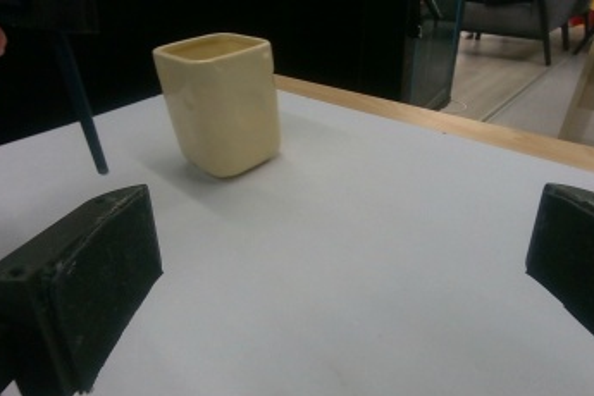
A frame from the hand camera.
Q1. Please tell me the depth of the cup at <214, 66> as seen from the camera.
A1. 28.9 centimeters

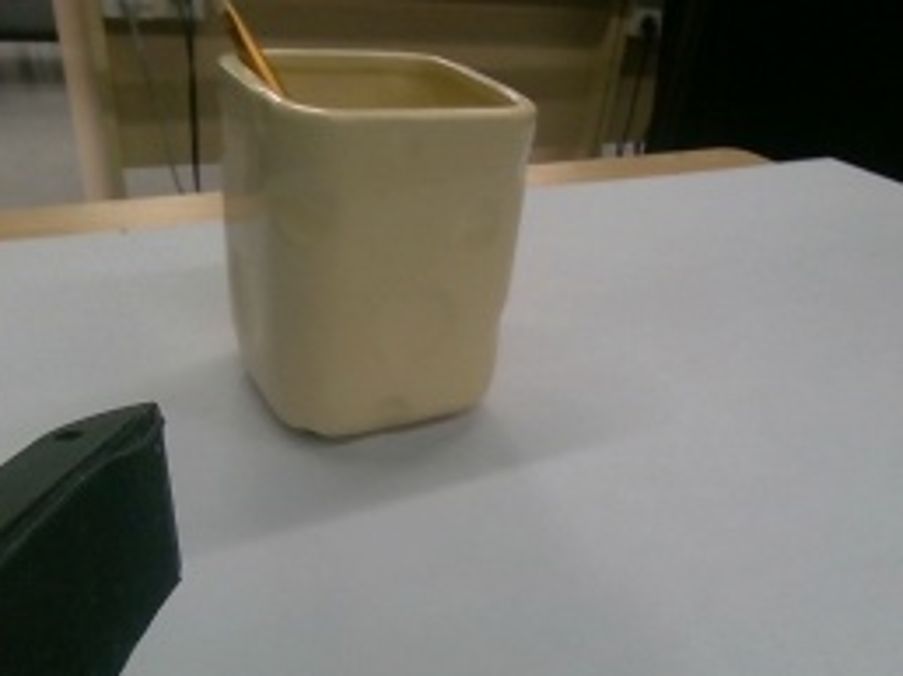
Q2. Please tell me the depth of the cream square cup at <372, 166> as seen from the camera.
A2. 20.6 centimeters

